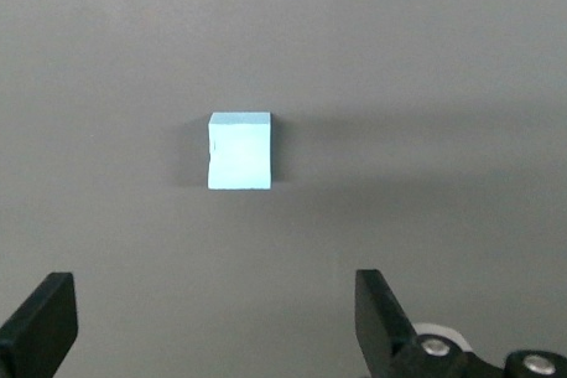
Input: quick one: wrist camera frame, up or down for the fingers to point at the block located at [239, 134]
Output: Should be up.
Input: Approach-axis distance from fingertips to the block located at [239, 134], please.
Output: The block located at [239, 134] is 0.270 metres ahead.
